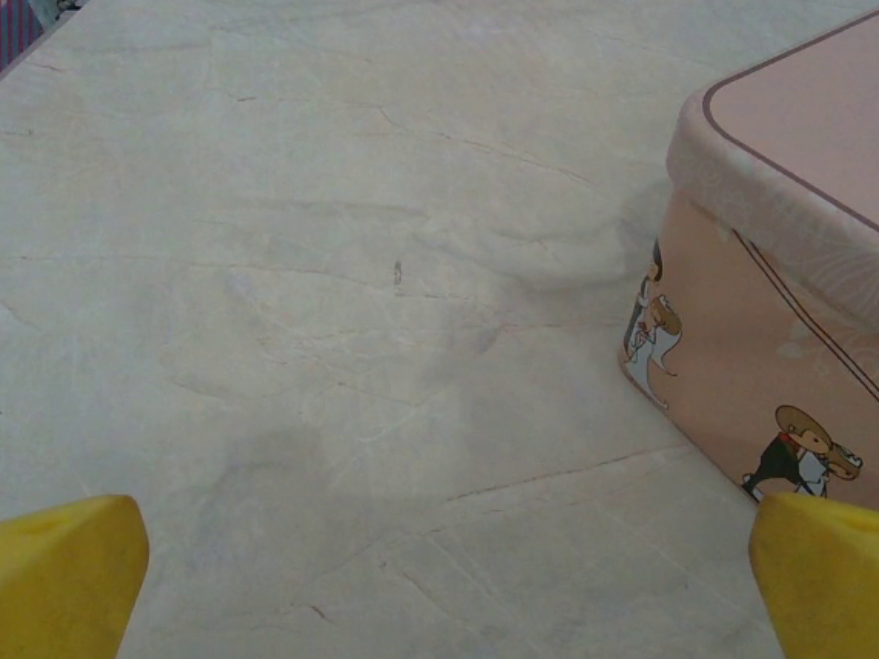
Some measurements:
1. Please say if the box located at (819, 315) is on the left or right of the tool.
Right.
2. To get the box located at (819, 315) straight ahead of the gripper, up or down in its camera view?
Up.
3. Suppose you drive the end effector forward by 10 millimetres. Would you still come up short of the box located at (819, 315)? Write 1 for yes and 0 for no.
1
